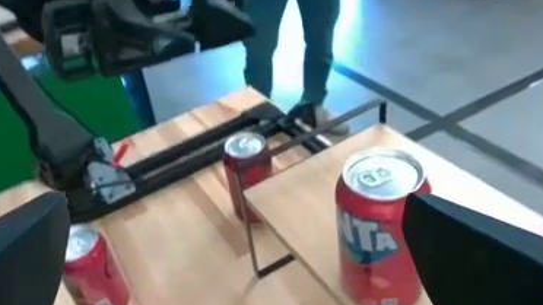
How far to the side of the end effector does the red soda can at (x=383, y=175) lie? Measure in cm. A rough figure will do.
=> right: 11 centimeters
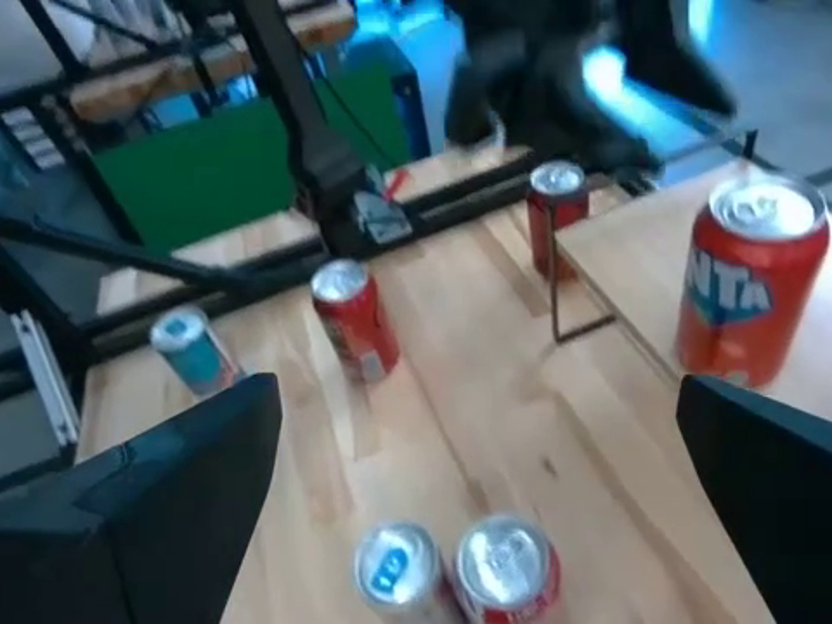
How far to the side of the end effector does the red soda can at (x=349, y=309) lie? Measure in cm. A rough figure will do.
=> left: 10 centimeters
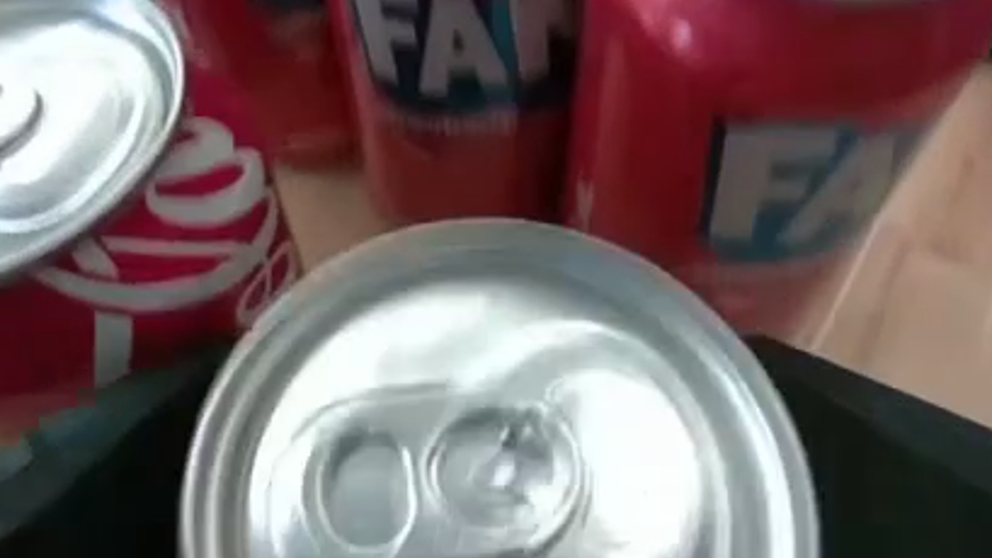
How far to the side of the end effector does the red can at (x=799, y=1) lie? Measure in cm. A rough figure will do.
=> right: 4 centimeters
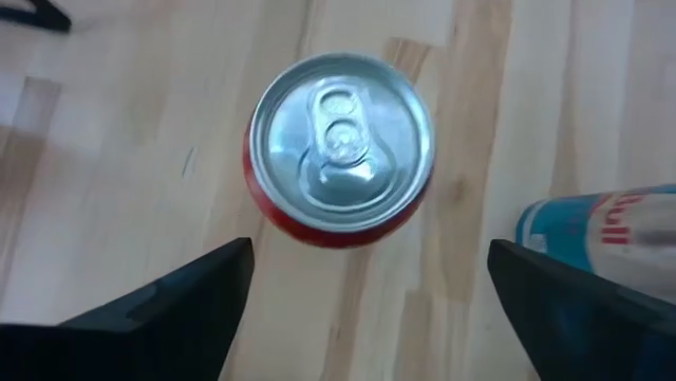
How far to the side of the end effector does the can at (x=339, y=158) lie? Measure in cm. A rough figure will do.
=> left: 1 centimeter
